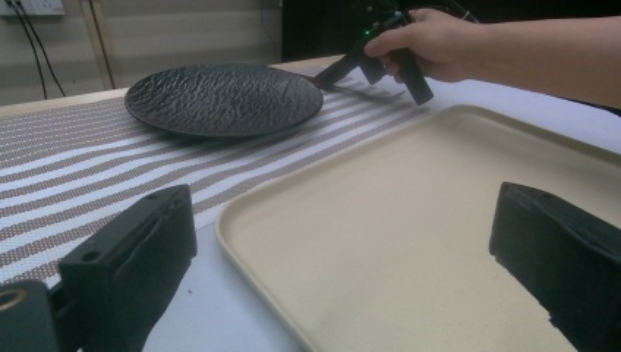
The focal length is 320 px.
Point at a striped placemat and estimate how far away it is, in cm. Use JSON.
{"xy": [87, 159], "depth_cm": 26.4}
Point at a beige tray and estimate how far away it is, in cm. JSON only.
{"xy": [355, 241], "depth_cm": 21.2}
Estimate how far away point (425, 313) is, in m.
0.173
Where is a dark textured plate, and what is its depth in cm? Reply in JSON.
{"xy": [224, 99], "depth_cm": 37.7}
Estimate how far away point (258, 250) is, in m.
0.199
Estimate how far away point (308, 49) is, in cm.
154.3
